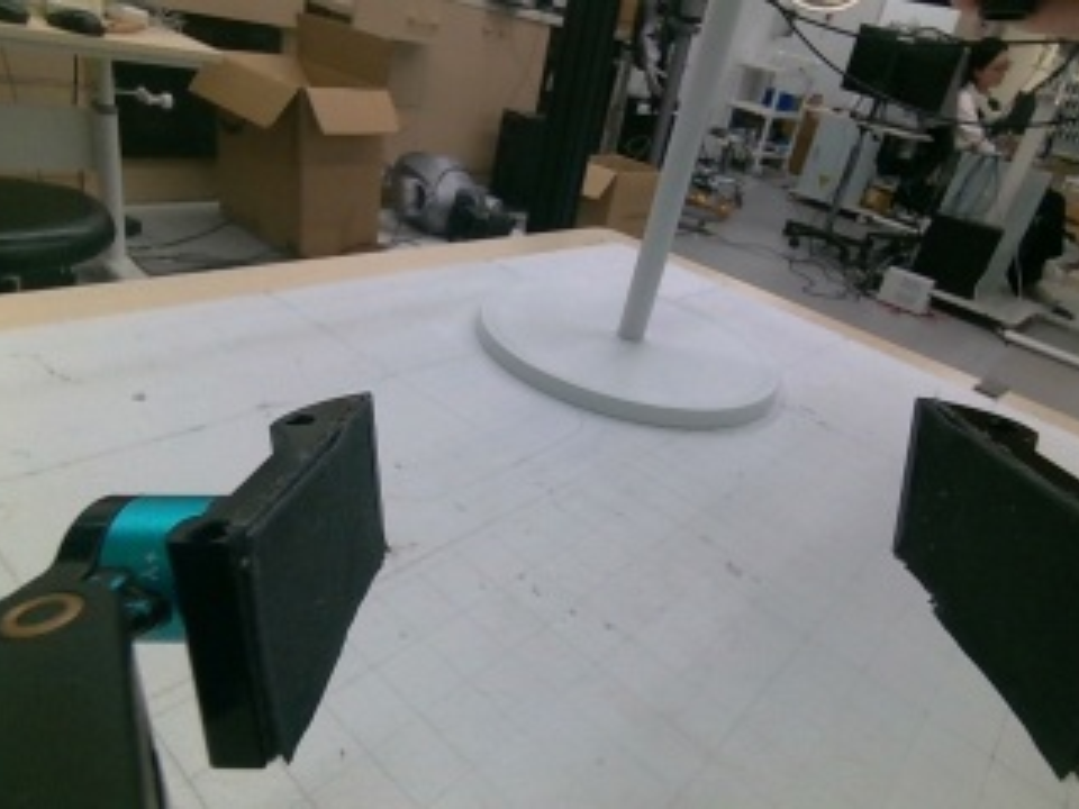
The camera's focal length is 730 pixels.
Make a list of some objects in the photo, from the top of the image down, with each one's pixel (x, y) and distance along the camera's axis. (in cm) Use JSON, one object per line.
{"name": "black computer monitor", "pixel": [908, 72], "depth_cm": 327.9}
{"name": "black computer monitor", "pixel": [1023, 109], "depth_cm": 323.1}
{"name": "black computer tower", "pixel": [517, 160], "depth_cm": 309.3}
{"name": "cardboard box", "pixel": [298, 166], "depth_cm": 202.0}
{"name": "cardboard box", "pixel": [618, 190], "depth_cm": 260.7}
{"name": "black computer tower", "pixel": [955, 254], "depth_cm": 322.8}
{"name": "white round-base stand", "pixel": [585, 345], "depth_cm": 47.1}

